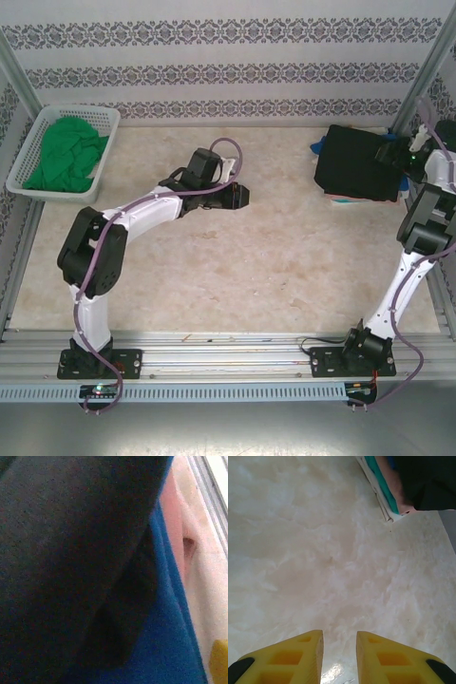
How much space is there between your fingertips and the blue t-shirt at 164,659 (mm)? Number only.
24
